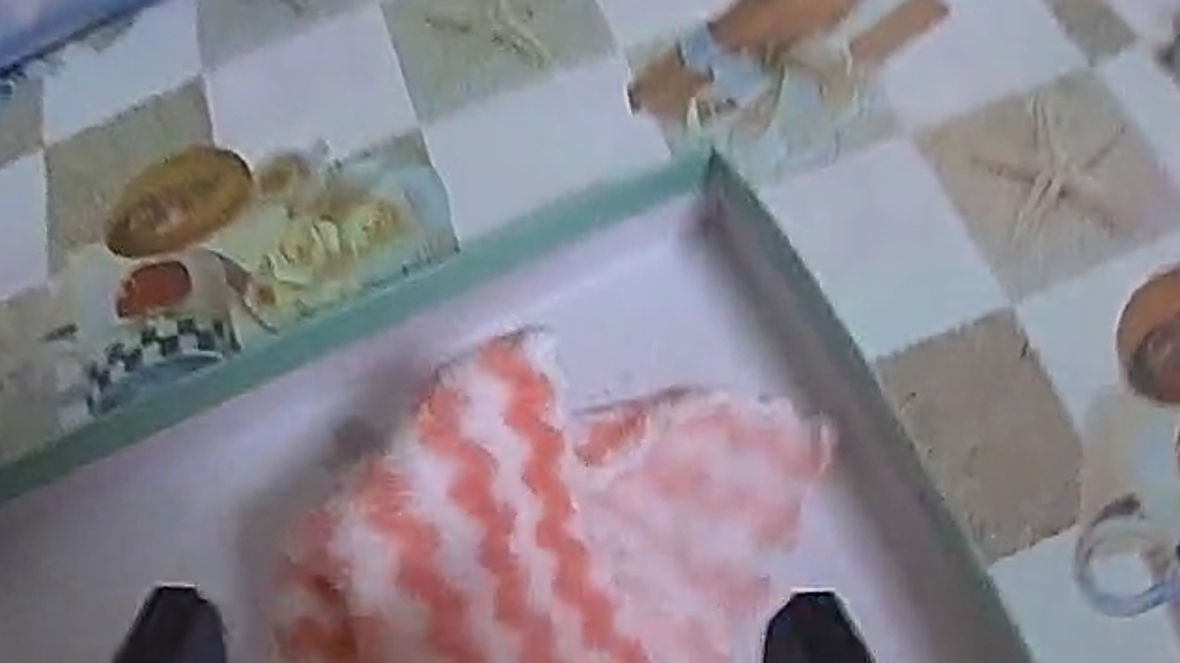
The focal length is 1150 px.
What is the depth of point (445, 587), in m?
0.23
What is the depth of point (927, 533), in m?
0.24
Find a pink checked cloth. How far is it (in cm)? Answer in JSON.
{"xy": [508, 613], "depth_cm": 23.1}
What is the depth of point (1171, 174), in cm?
28.5
